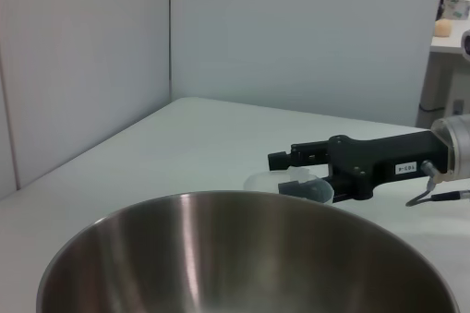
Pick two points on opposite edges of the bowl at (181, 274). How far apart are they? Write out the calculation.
True size ≈ 21.6 cm
Edges: (37, 301), (455, 301)
Apparent size = 455 - 37 = 418 px
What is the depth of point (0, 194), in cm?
58.1
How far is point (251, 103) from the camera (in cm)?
90.3
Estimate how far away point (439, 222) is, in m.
0.55
